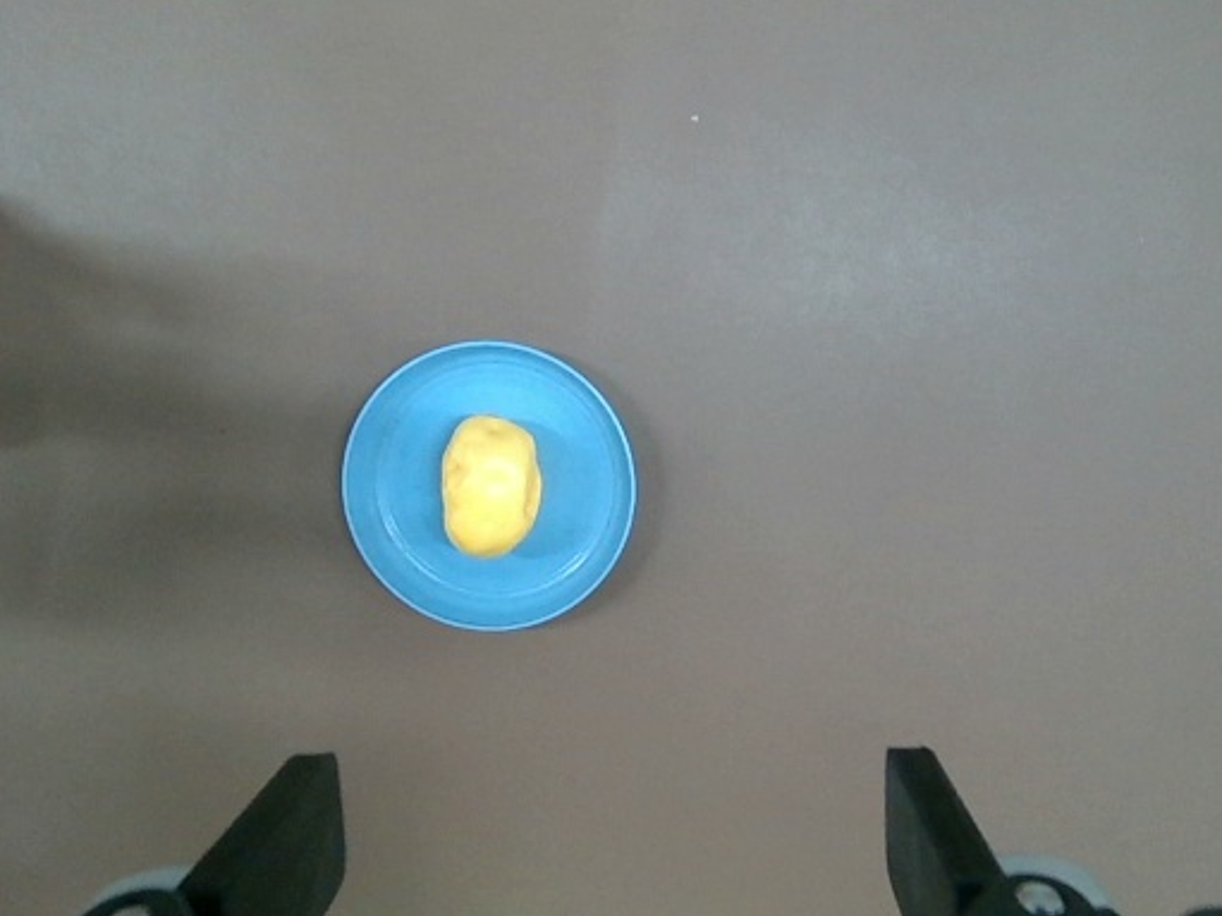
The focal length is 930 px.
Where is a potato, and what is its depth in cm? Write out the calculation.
Position in the image: (491, 486)
Opposite edges: (491, 417), (491, 558)
Size in pixels = 558 - 417 = 141 px
Physical size: about 9.2 cm
Distance = focal length * physical size / size in pixels = 930 * 9.2 / 141 = 60.7 cm
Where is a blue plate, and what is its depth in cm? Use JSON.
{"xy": [584, 532], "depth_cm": 64.2}
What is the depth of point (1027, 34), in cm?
60.8
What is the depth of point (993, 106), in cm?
61.4
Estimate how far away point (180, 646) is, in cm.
66.2
